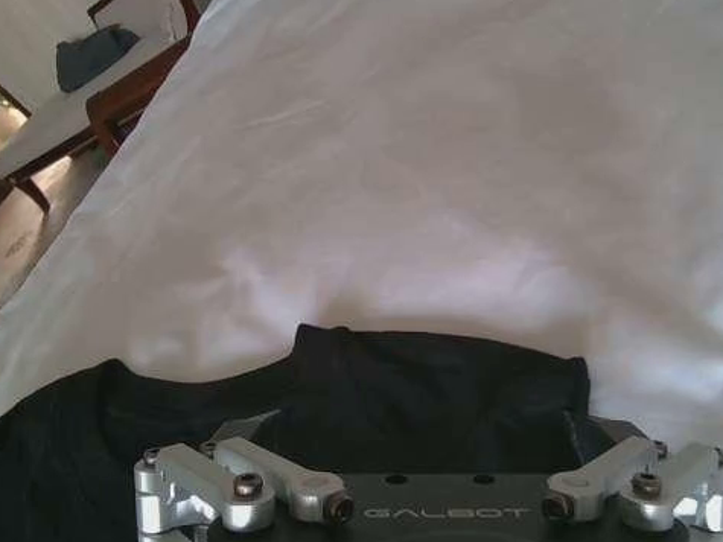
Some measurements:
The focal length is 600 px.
> How do the spot at pixel <436, 22> and the spot at pixel <524, 244> compare, which is closer to the camera?
The spot at pixel <524, 244>
> I need to know which is nearer the camera, the spot at pixel <487, 296> or the spot at pixel <95, 431>.
The spot at pixel <487, 296>
> How far back from the lens is the spot at pixel <247, 128>? [inches]
About 23 inches
> I'm trying to tell which is farther from the camera, the spot at pixel <679, 40> or the spot at pixel <178, 198>.
The spot at pixel <178, 198>
